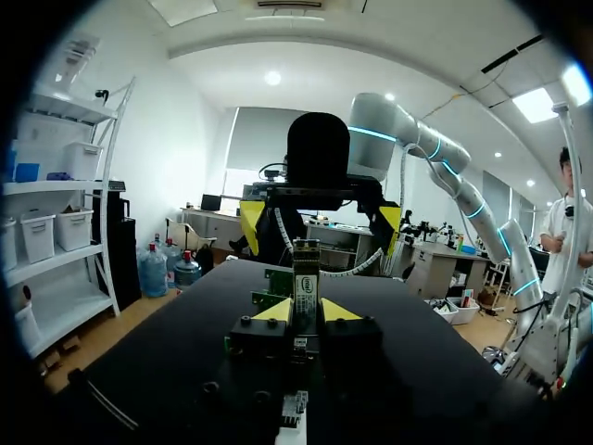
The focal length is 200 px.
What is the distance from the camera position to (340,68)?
1.626 meters

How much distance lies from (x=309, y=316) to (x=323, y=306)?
0.035 feet

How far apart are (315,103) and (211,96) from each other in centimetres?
171.7

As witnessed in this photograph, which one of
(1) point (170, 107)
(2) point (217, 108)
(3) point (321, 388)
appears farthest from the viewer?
(2) point (217, 108)

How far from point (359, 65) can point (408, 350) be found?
7.738 feet

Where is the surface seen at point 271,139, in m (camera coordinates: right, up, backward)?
(-0.554, 1.431, -2.946)

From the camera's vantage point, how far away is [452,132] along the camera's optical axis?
217.4 cm

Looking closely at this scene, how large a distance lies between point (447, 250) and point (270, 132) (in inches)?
123.76

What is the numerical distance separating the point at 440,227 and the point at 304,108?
10.031 feet

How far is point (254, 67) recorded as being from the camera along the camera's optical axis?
1720 mm

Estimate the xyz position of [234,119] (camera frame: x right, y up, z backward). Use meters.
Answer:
(-1.262, 1.917, -2.934)

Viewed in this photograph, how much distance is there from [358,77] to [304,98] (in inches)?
38.80

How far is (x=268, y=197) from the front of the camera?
0.655 feet

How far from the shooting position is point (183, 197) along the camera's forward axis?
2.439 m

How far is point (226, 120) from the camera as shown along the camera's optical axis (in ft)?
9.642

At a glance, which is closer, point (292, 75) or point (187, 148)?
point (292, 75)

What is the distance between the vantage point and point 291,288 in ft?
0.861

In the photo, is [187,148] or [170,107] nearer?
[170,107]

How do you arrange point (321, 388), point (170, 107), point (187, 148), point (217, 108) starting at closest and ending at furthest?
1. point (321, 388)
2. point (170, 107)
3. point (187, 148)
4. point (217, 108)

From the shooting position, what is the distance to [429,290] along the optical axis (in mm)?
1687

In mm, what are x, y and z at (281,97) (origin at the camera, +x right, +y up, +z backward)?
(-375, 1973, -2502)

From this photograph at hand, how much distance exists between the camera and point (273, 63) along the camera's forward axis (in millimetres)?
1651

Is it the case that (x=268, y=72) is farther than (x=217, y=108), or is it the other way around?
(x=217, y=108)
